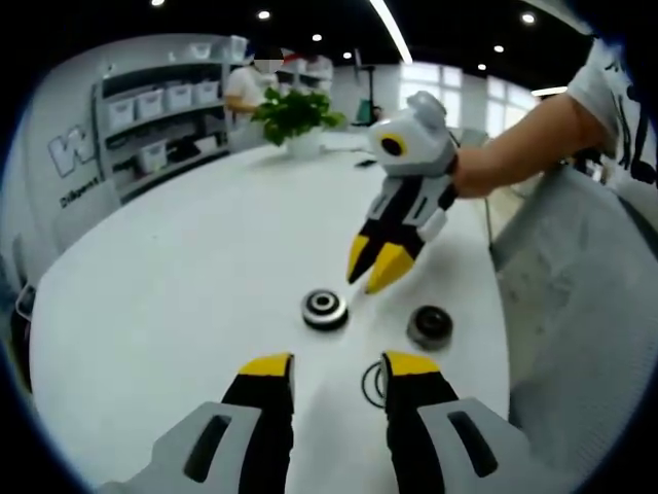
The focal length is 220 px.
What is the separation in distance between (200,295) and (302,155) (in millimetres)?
714

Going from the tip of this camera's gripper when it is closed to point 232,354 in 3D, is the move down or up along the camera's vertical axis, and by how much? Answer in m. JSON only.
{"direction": "down", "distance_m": 0.032}

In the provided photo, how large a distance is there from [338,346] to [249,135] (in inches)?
57.00

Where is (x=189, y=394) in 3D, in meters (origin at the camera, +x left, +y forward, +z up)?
(0.123, 0.126, -0.120)

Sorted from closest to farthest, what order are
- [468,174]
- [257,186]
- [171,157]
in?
[468,174]
[257,186]
[171,157]

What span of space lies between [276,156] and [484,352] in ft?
3.228

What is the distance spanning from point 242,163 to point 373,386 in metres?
0.973

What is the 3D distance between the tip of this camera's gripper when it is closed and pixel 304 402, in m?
0.062

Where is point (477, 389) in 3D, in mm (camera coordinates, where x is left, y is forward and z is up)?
(-121, 128, -115)

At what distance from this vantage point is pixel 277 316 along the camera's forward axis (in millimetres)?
204

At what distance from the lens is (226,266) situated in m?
0.270

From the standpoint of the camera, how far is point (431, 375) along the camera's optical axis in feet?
0.251

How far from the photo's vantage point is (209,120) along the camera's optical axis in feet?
6.676

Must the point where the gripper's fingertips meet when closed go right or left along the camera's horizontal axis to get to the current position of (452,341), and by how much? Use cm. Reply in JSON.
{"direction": "right", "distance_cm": 10.8}

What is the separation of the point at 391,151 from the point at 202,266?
0.918 feet

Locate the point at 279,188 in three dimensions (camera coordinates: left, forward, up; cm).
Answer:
(13.5, 50.9, 15.8)

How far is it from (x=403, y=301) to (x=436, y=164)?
5.56 inches

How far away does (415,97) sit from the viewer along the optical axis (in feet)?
0.514

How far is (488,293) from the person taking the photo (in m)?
0.217

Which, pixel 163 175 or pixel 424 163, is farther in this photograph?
pixel 163 175

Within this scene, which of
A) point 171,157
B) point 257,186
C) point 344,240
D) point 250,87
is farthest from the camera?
point 171,157

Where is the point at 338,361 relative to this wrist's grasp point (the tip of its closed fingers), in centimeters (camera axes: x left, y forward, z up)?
(0.0, 5.0, -3.1)

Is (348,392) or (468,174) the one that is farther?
(468,174)

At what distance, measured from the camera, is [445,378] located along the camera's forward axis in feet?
0.473

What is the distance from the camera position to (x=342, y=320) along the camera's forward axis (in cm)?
19.3

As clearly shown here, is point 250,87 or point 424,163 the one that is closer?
point 424,163

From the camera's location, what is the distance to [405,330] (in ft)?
0.616
